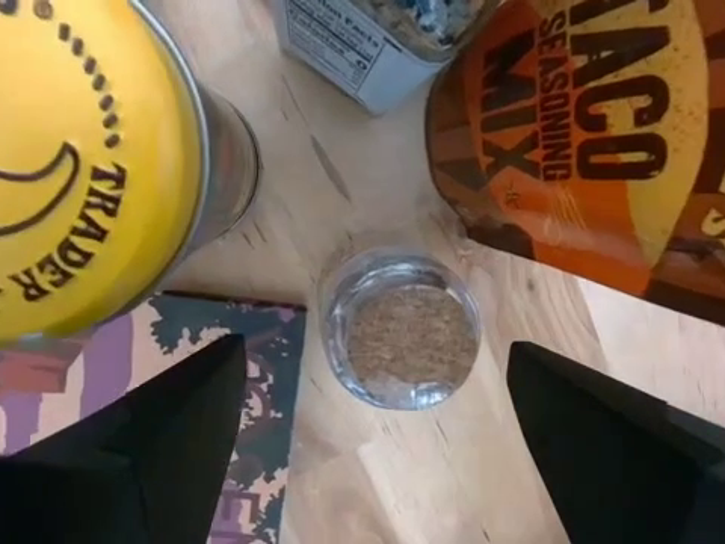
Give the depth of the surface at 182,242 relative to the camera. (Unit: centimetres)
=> 6.0 cm.
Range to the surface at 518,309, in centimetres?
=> 17.8 cm.
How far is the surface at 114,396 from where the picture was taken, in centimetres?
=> 15.8 cm.
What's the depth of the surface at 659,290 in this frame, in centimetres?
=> 8.8 cm.
